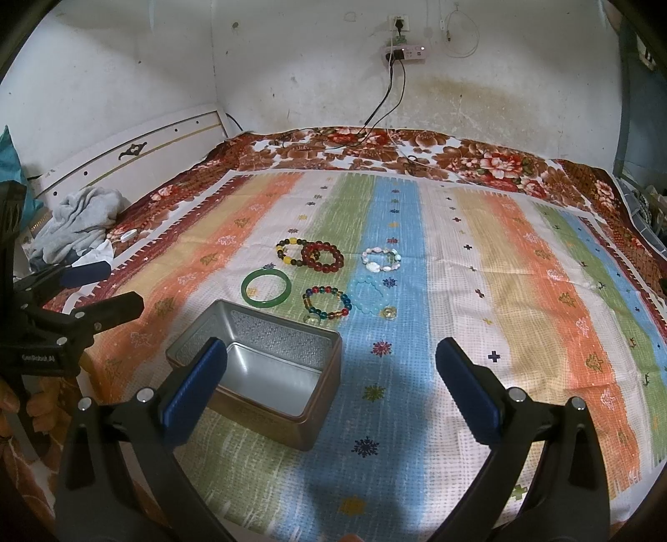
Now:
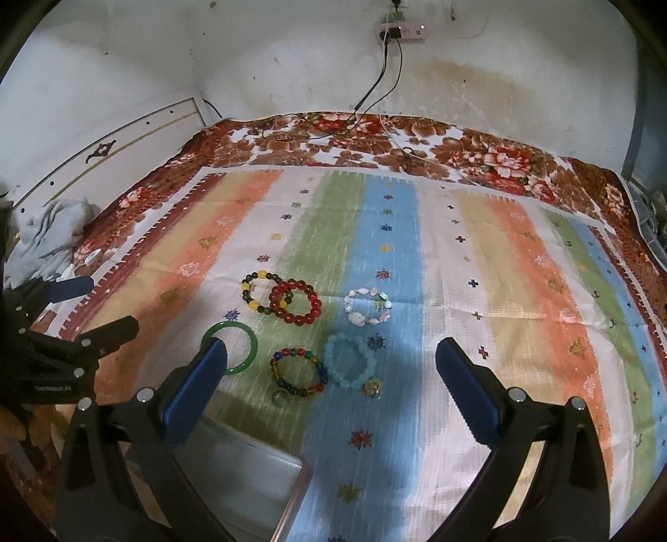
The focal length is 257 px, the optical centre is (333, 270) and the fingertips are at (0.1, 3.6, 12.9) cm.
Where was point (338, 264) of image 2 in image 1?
[355, 235]
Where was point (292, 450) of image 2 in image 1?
[322, 359]
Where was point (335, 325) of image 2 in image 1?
[356, 272]
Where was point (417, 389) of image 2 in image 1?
[426, 315]
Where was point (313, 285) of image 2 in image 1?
[336, 246]
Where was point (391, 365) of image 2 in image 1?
[403, 298]
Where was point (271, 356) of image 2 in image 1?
[303, 292]
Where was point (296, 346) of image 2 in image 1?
[324, 285]
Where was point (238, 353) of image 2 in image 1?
[273, 293]
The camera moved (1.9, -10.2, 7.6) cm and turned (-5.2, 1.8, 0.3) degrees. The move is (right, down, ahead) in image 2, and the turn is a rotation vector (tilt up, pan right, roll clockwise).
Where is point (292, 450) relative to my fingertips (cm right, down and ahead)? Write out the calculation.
Match in image 1: (322, 359)
Lens distortion: too large to triangulate
Estimated depth ~ 20.4 cm
Right of the camera ~ -4.0 cm
Down from the camera ~ 17.7 cm
Offset = (right, down, depth) - fingertips = (-4.0, 17.7, 20.4) - (0.1, 3.6, 12.9) = (-4.1, 14.1, 7.5) cm
Would the fingertips close on that exact spot? no
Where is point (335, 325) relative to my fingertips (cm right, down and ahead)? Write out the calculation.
Match in image 1: (356, 272)
Lens distortion: small
Without the rotation = (356, 272) rotated by (5.2, -1.8, -0.3) degrees = (348, 249)
Disparity in y = 249 - 325 = -76 px
Pixels from centre = 249 - 270 = -21 px
Depth = (focal length * move down - pixels from centre * move ahead) / disparity = (257 * (-10.2) - (-21) * 7.6) / (-76) = (-2621.4 - (-159.6)) / (-76) = -2461.8 / (-76) = 32.4 cm
Right of the camera ~ 0.3 cm
Down from the camera ~ 7.2 cm
Offset = (right, down, depth) - fingertips = (0.3, 7.2, 32.4) - (0.1, 3.6, 12.9) = (0.2, 3.6, 19.5) cm
Would the fingertips close on that exact spot? no
